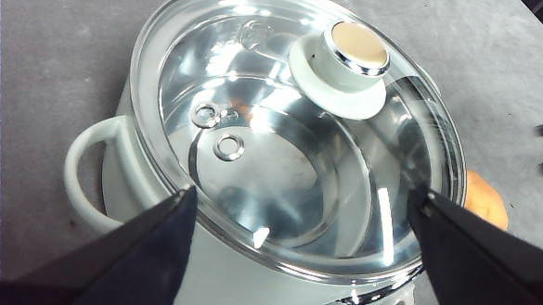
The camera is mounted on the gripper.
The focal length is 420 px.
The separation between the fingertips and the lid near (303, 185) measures 9.8 in.
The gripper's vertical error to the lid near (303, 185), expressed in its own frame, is 4.8 in down.
